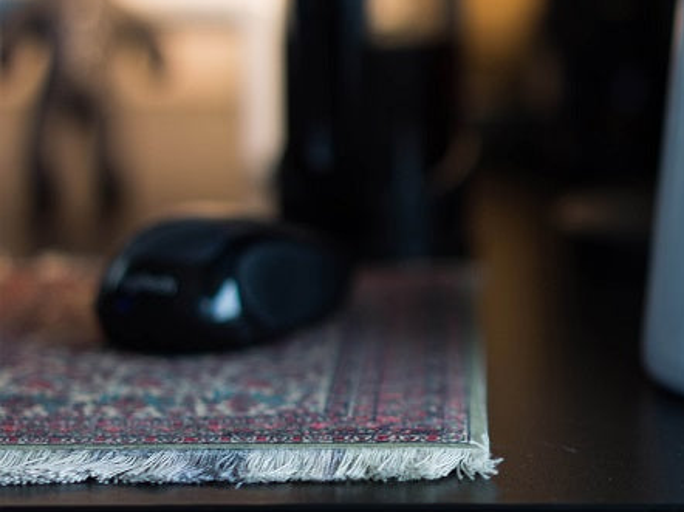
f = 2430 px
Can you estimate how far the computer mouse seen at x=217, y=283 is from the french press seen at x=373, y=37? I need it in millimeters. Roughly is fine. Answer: 243 millimeters
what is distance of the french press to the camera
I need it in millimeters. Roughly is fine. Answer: 1034 millimeters
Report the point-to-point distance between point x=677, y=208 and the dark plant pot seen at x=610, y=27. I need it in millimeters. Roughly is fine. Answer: 450 millimeters
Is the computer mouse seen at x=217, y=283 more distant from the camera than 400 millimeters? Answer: Yep
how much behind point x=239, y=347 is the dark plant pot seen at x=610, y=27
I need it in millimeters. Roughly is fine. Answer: 401 millimeters
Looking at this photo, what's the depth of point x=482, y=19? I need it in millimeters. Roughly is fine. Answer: 1371 millimeters
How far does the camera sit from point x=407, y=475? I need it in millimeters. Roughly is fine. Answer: 711 millimeters
